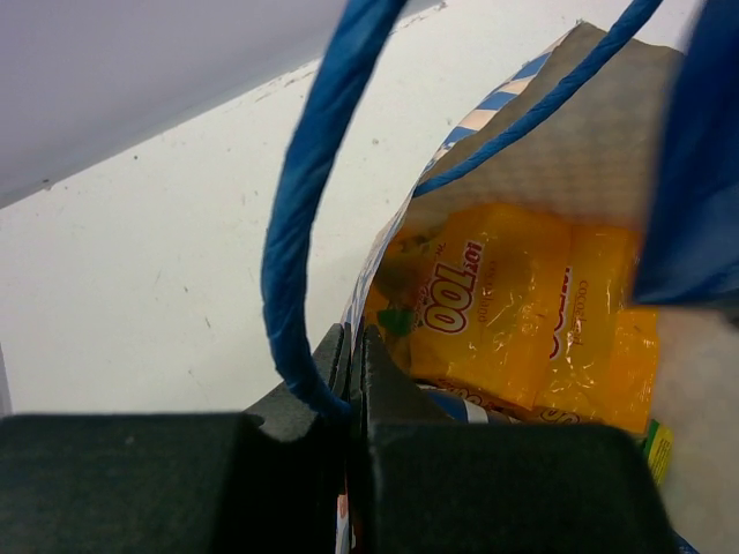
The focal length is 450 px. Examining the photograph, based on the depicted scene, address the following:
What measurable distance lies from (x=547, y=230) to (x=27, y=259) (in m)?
0.56

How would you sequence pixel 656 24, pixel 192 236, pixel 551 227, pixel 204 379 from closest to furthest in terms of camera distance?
pixel 551 227 → pixel 204 379 → pixel 192 236 → pixel 656 24

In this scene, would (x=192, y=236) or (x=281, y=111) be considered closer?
(x=192, y=236)

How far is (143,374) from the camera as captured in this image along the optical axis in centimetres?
45.0

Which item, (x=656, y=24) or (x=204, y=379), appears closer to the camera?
(x=204, y=379)

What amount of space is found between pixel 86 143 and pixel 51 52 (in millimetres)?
122

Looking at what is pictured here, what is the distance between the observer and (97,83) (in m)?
0.52

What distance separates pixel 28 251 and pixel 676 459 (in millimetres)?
692

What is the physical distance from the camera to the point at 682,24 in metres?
0.55

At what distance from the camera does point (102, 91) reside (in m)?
0.53

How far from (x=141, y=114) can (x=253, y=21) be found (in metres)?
0.19

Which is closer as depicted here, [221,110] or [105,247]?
[105,247]

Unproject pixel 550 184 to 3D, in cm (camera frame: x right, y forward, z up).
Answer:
(10.5, 27.1, 5.8)

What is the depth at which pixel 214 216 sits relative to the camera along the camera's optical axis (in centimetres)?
51.3

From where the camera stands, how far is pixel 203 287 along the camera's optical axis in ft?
1.57

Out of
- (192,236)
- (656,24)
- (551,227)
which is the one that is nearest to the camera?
(551,227)

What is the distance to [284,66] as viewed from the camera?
0.60 metres

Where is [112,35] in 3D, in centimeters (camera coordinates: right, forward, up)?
(-29.1, 49.1, 27.1)

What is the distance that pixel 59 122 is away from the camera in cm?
53.9

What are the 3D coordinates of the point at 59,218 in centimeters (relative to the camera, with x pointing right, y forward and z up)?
(-38.0, 53.3, 7.4)

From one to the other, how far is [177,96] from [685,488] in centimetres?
68.6

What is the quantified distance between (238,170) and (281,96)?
0.389ft

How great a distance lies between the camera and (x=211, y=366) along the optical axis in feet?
1.46
